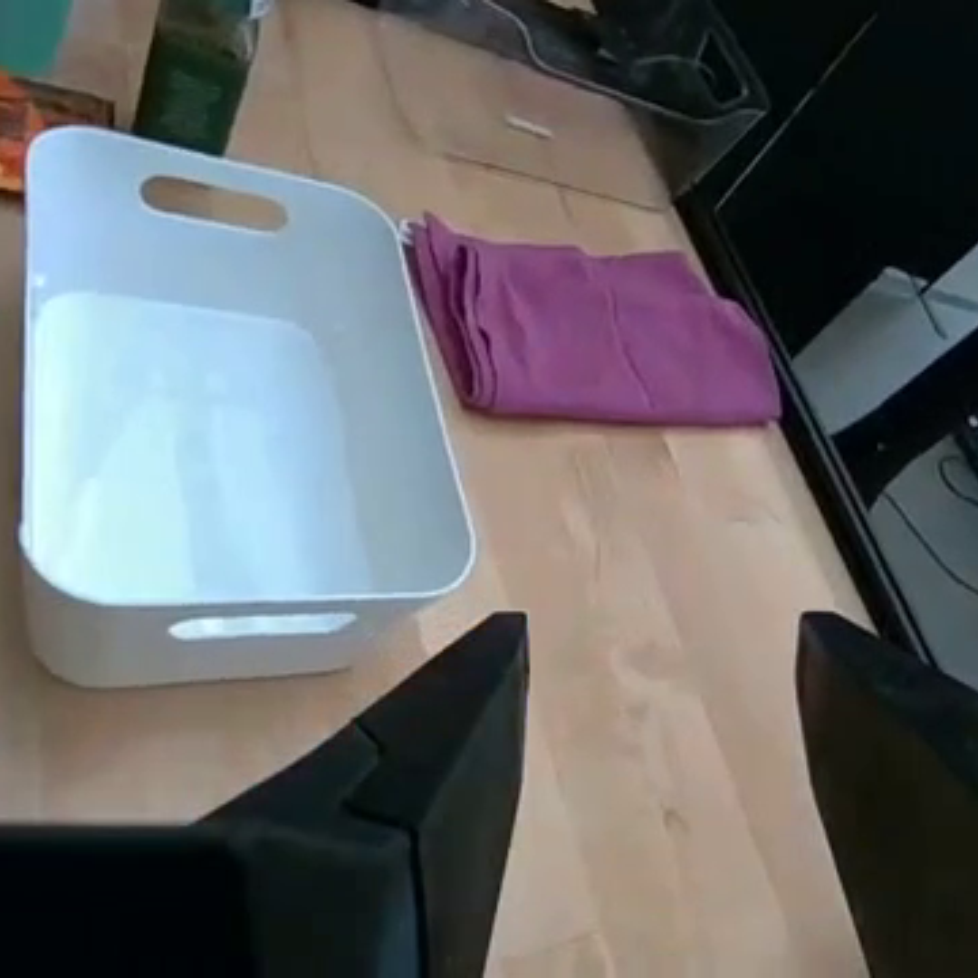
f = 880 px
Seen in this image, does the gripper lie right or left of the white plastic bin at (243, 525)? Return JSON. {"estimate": "right"}
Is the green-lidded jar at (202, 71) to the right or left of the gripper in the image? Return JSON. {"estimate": "left"}
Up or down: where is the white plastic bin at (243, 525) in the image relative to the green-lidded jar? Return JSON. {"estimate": "down"}
